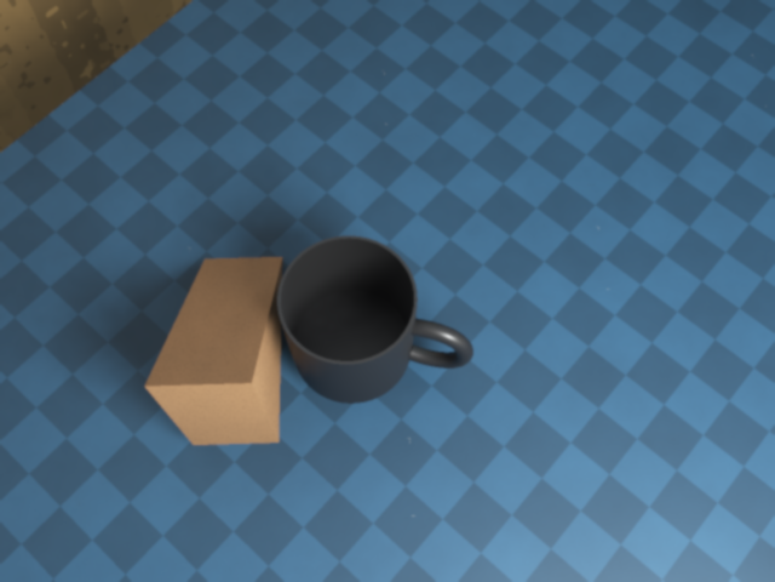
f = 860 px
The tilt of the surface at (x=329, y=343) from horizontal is 0 degrees.
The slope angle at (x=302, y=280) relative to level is 89 degrees.
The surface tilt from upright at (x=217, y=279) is 47 degrees.
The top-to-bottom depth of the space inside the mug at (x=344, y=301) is 7 cm.
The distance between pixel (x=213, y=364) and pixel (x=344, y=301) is 14 cm.
